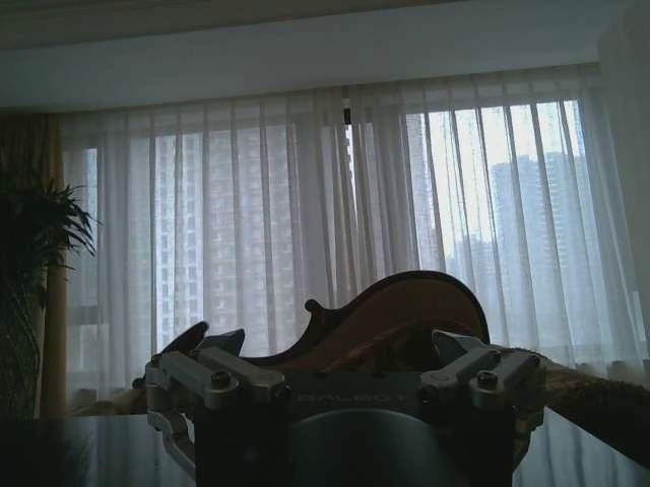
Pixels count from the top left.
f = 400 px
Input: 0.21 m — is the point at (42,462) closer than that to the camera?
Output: no
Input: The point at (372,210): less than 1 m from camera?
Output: no
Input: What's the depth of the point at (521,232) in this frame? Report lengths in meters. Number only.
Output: 2.46
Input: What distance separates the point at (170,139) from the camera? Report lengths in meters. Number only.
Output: 2.70
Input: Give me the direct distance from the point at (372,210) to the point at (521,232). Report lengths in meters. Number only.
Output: 0.93
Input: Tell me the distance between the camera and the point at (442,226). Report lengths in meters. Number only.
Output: 2.52
